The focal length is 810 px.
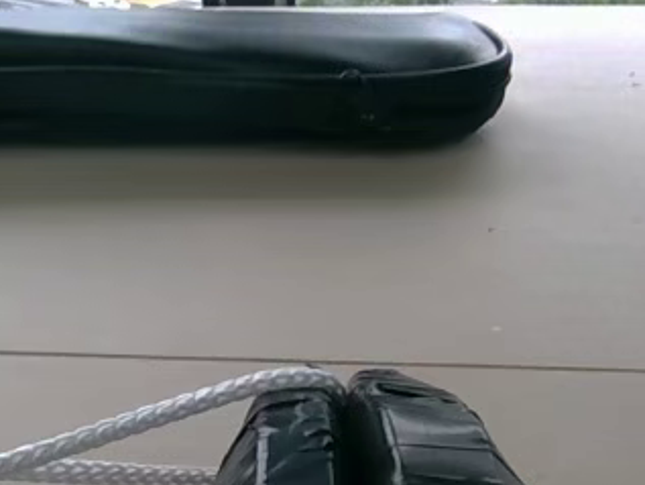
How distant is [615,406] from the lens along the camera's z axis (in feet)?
0.63

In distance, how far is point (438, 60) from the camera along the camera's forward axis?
0.32 m

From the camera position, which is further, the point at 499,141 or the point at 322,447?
the point at 499,141

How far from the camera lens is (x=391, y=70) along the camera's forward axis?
307 millimetres

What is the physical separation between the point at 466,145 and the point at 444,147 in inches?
0.39

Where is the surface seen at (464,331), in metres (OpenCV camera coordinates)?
(0.037, 0.024, 0.218)

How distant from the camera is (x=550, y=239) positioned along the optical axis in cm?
26.8

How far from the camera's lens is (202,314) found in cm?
22.4

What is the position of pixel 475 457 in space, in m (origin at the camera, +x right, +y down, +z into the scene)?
(0.014, 0.019, 0.073)

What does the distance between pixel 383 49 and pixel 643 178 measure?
10.9cm

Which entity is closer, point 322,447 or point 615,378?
point 322,447

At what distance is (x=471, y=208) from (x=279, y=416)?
21.5 centimetres

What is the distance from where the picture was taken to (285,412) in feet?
0.27

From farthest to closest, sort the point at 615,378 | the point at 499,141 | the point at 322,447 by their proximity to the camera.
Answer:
the point at 499,141 > the point at 615,378 > the point at 322,447

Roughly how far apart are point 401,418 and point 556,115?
322 mm

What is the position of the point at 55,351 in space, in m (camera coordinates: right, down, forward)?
(-0.071, 0.029, 0.208)

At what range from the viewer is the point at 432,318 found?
0.732 feet

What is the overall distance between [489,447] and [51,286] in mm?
190

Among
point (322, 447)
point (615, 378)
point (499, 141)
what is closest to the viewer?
point (322, 447)

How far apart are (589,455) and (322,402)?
108 mm

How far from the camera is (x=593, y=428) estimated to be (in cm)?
18.3

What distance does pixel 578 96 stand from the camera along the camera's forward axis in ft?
1.31
